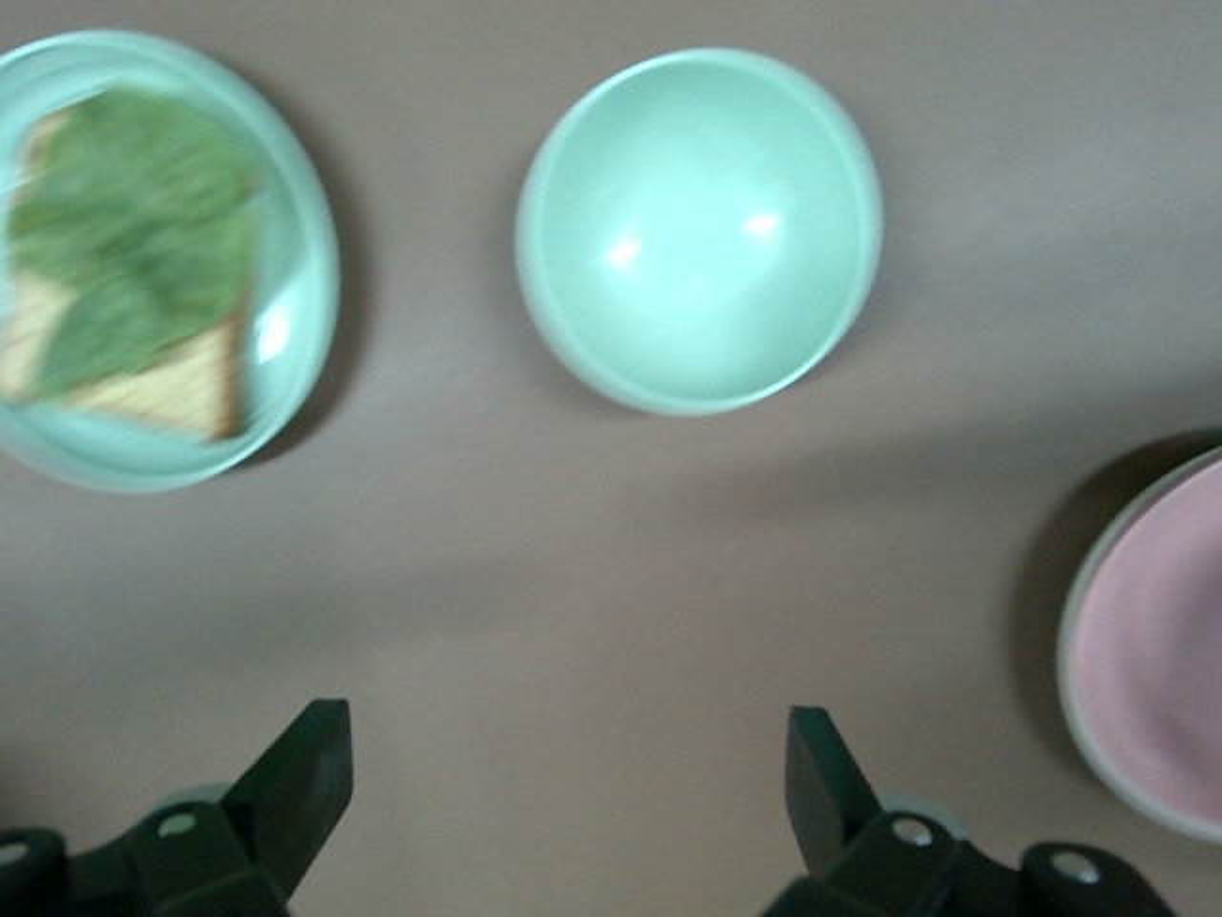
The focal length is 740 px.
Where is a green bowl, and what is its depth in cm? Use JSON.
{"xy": [699, 230], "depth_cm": 32.8}
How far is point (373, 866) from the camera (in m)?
0.41
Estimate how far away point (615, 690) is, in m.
0.38
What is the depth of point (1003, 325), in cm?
33.6
